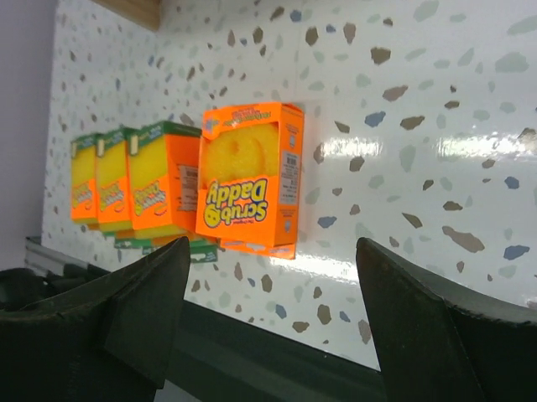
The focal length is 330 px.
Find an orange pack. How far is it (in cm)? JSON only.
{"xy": [250, 150], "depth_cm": 32.1}
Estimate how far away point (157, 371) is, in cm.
10.8
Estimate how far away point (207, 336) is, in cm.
39.8
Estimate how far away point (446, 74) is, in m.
0.259
